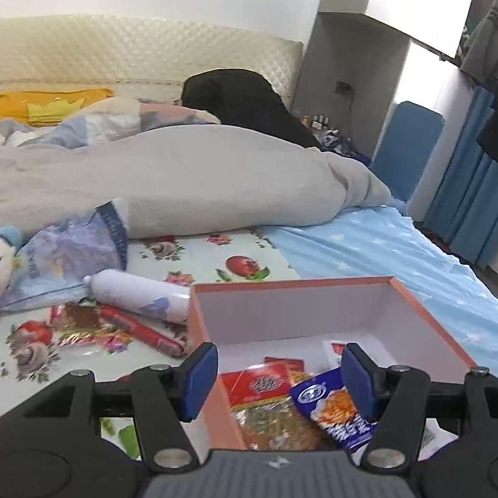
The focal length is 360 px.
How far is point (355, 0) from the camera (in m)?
1.522
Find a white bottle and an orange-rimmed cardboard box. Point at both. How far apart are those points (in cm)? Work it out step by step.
White bottle: pixel (148, 297), depth: about 52.2 cm
Orange-rimmed cardboard box: pixel (295, 317), depth: about 56.1 cm
Gap in the image plane: about 22.5 cm
Depth gap = 56.1 - 52.2 = 3.9 cm
Distance = sqrt(gap in the image plane^2 + depth gap^2) = sqrt(22.5^2 + 3.9^2) = 22.8 cm
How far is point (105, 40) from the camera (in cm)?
146.2
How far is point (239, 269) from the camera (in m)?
0.713
